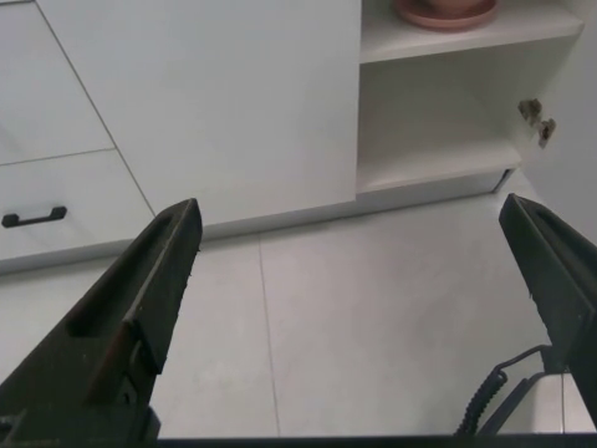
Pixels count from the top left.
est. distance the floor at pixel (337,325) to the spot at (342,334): 2.0 cm
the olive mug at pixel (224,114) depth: No olive mug in this image
